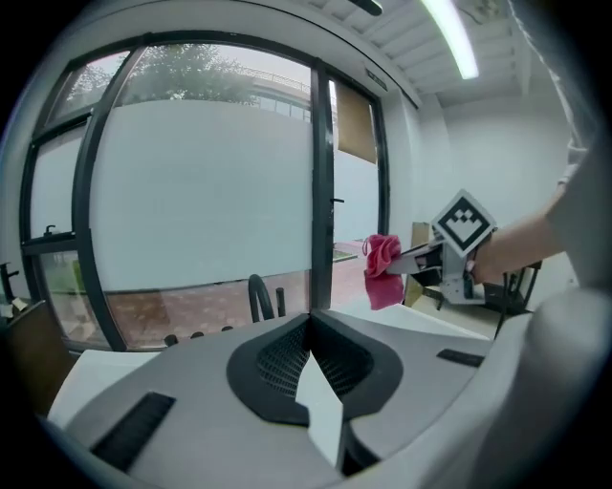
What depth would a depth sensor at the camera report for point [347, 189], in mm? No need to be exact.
1170 millimetres.
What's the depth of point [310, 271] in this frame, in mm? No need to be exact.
1146 millimetres.
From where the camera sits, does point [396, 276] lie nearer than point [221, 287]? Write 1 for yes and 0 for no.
1
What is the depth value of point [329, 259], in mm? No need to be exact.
1137 millimetres.
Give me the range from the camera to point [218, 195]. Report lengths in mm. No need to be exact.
732 millimetres.
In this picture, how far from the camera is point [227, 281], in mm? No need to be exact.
825 millimetres.
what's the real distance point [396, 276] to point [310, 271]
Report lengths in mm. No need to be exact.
932 millimetres.
